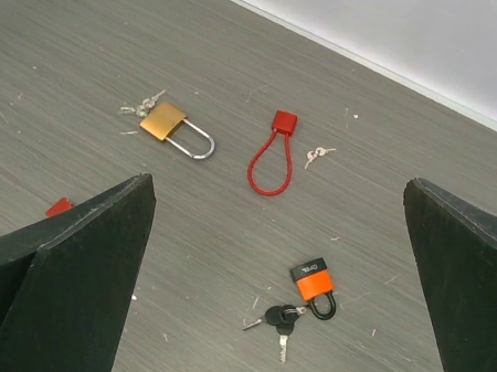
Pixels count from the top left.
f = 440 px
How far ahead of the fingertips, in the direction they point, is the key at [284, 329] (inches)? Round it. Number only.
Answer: 3
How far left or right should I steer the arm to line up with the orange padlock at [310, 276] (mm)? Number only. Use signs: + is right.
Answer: +35
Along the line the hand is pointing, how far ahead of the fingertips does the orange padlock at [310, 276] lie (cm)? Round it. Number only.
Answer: 13
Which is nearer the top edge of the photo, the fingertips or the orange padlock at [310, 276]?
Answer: the fingertips
